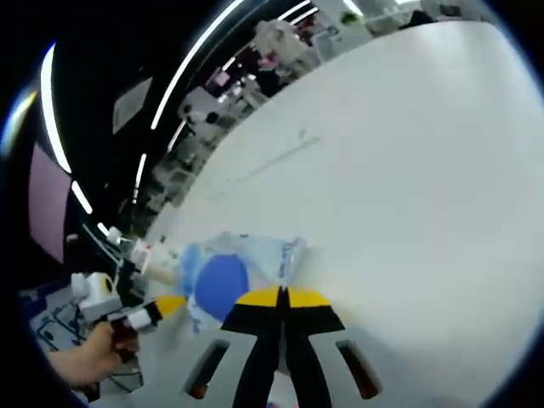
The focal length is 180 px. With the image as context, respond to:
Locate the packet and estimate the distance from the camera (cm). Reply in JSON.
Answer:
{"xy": [231, 270], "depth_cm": 16.6}

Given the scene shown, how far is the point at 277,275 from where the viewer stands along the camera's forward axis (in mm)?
131

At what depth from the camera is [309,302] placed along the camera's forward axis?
0.292ft

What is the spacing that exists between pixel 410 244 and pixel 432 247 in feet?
0.05

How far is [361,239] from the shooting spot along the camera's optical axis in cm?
11.4

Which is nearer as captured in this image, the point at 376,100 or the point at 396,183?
the point at 396,183

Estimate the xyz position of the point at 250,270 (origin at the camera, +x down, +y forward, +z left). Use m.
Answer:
(0.057, 0.154, 0.028)

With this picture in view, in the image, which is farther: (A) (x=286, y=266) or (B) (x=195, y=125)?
(B) (x=195, y=125)

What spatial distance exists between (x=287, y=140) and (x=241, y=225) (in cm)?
16.4

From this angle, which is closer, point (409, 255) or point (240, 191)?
point (409, 255)

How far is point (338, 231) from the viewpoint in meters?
0.13

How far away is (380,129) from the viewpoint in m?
0.15

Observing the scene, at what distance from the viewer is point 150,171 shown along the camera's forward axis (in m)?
4.13

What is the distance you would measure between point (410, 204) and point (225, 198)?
0.32m

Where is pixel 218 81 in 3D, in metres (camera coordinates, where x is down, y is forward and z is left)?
(-2.355, 2.607, 1.158)

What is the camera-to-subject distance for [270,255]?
0.486 ft

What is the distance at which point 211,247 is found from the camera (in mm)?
224

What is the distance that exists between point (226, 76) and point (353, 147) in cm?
350.8
